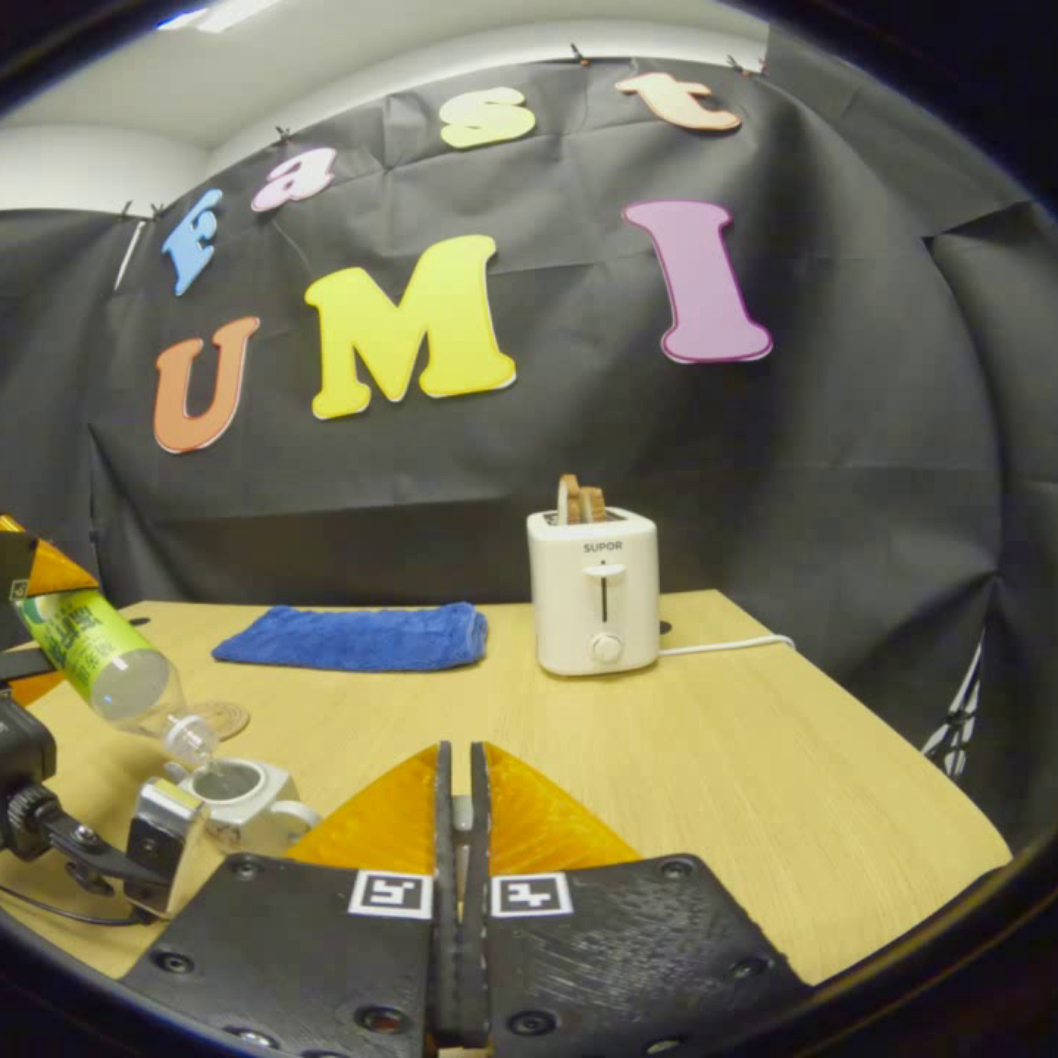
Horizontal position check: is the blue cloth @ column 363, row 641 right or left of the white toaster in the image? Left.
Hey, quick question: would the white toaster be narrow enough for the gripper if the fingers open to 7 cm? No.
